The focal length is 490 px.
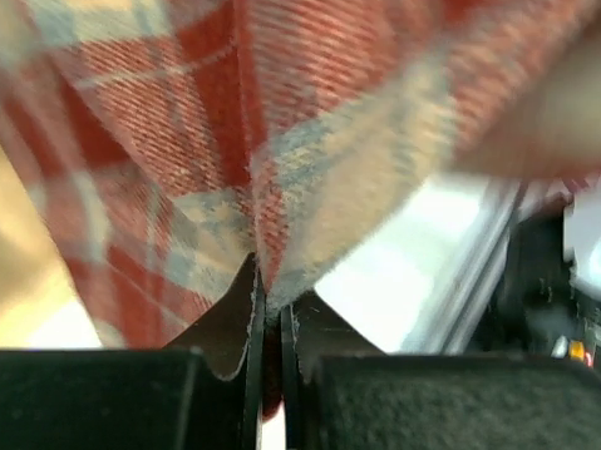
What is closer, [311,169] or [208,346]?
[208,346]

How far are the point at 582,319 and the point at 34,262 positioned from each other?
1.660 feet

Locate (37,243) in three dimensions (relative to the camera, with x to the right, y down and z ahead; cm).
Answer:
(-28.4, 2.0, 51.6)

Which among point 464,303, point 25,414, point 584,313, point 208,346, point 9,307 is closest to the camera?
point 25,414

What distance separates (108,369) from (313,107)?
0.277ft

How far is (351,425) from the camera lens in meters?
0.032

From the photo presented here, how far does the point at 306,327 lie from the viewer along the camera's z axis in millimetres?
92

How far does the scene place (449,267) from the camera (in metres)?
0.509

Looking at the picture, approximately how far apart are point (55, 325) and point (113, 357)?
0.502 m

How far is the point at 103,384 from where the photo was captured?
0.108ft

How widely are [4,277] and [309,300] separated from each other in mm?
497

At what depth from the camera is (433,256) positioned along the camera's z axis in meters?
0.515

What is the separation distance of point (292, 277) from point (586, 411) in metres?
0.081

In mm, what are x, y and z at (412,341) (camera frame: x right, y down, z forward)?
(105, 110, 470)

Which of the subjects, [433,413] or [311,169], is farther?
[311,169]

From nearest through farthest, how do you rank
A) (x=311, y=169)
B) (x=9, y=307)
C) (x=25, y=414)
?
(x=25, y=414), (x=311, y=169), (x=9, y=307)

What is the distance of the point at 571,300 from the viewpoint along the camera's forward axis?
1.150 feet

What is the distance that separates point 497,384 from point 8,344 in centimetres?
50.4

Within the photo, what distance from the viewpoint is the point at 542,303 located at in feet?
1.183

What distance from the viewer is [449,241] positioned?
524 mm

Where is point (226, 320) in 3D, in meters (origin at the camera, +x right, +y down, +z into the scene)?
(-0.014, 0.018, 0.095)

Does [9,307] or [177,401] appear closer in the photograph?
[177,401]

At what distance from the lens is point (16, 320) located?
0.434 m
